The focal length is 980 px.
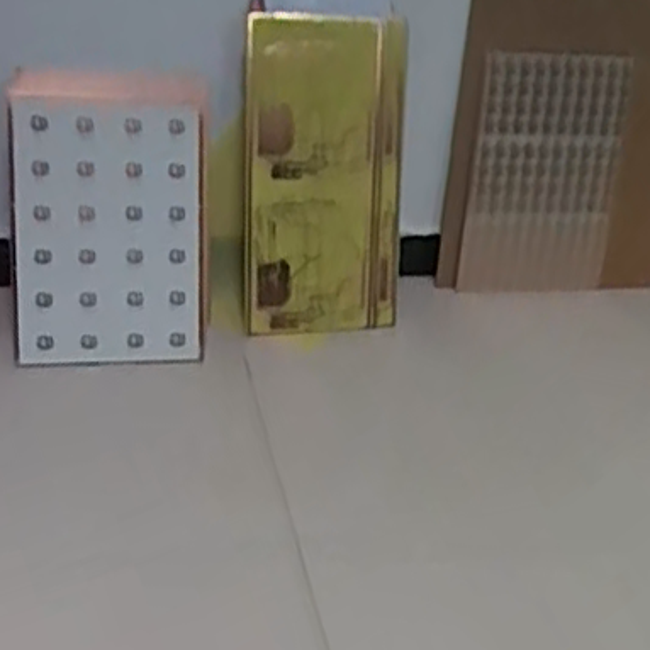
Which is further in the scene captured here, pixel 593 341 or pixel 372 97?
pixel 593 341

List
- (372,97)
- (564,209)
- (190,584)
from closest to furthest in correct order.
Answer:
(190,584) → (372,97) → (564,209)

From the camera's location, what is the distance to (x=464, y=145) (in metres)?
1.76

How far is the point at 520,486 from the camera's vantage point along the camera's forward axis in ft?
5.76

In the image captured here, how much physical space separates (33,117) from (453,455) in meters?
0.99

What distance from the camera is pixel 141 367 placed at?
159.1 cm

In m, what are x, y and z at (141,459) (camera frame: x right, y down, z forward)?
(-0.330, 0.241, 1.773)

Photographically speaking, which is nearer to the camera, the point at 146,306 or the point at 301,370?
the point at 146,306

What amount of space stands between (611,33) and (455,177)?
373 millimetres

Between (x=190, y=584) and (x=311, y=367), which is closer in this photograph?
(x=190, y=584)

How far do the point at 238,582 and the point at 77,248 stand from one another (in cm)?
55.8

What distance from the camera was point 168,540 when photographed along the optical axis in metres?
1.49

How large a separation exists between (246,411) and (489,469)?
1.612 feet

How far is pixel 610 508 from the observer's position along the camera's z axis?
1.76 meters

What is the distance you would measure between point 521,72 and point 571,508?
2.536ft

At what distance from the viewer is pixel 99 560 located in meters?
1.48

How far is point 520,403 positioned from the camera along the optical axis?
188.8 centimetres

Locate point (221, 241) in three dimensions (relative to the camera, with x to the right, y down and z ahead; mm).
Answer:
(-170, -136, 1607)

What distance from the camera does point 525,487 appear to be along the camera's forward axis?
1760mm

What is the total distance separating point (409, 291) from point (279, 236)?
1.048ft

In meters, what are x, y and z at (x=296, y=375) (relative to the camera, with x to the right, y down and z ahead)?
(-0.051, 0.090, 1.727)

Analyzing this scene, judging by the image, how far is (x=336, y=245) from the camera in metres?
1.66

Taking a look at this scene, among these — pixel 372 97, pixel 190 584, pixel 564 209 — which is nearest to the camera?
pixel 190 584
